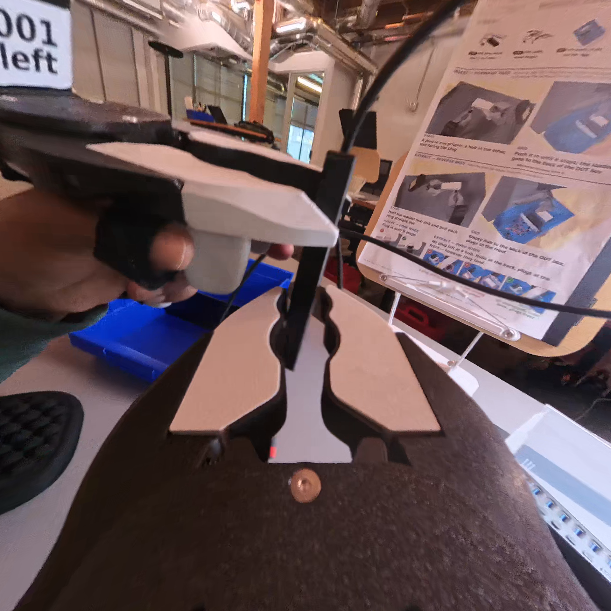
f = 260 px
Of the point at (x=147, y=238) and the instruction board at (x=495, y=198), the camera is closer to the point at (x=147, y=238).
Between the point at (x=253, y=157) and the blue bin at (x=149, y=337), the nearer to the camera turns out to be the point at (x=253, y=157).
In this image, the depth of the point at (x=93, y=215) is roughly 10.8 cm.
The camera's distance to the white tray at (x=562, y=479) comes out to 34.9 cm.
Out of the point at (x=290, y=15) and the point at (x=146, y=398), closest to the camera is the point at (x=146, y=398).
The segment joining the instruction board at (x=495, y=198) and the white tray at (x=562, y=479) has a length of 39.9 cm.
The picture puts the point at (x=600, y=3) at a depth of 31.0 cm.
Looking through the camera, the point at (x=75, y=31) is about 406.2 cm away.
